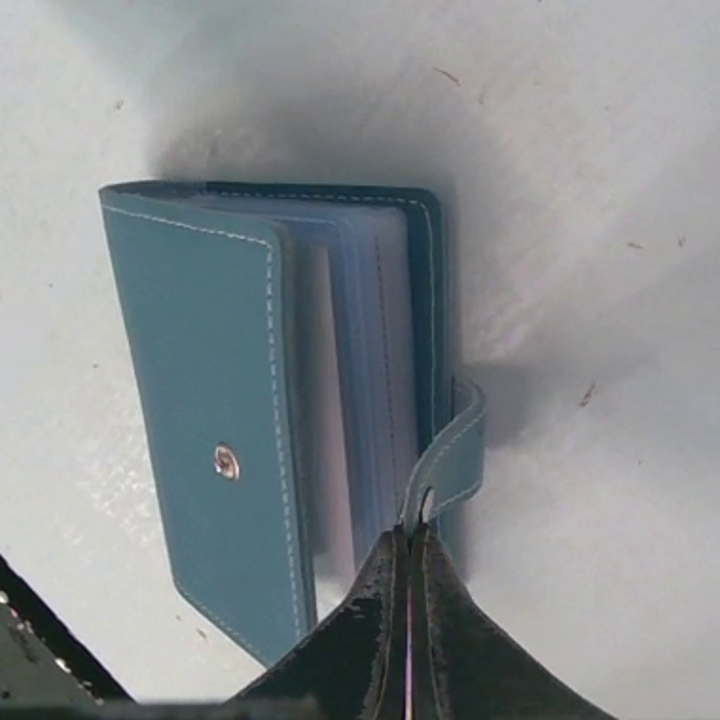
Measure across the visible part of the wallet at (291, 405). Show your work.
True size ≈ 7.5 cm
Opposite edges: (146, 433), (451, 375)
Size in pixels = √((451 - 146)² + (433 - 375)²) = 310 px
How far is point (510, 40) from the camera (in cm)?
15.1
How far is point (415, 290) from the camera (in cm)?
17.1
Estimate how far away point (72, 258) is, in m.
0.214
